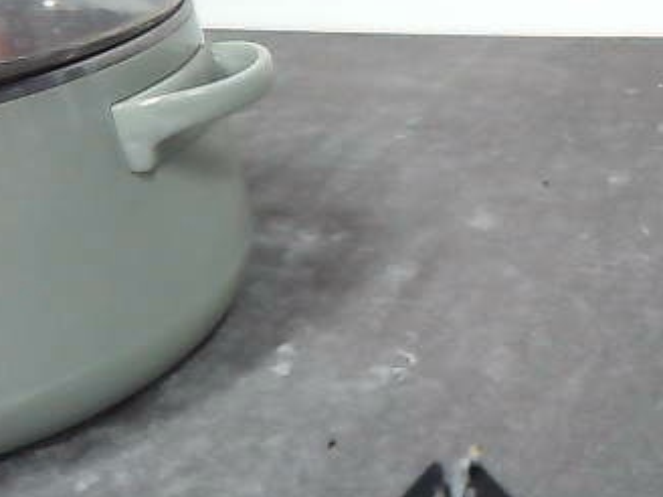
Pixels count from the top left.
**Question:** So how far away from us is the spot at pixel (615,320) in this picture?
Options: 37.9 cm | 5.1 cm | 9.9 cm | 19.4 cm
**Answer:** 37.9 cm

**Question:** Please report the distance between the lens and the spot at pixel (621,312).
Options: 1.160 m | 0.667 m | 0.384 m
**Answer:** 0.384 m

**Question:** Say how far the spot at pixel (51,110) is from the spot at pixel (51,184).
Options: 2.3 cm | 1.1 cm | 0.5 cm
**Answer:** 2.3 cm

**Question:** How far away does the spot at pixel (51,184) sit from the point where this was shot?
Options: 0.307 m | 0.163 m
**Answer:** 0.307 m

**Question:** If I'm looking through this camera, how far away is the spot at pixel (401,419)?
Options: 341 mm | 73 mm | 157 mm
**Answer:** 341 mm

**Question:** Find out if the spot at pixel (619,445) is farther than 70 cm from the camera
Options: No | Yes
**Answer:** No

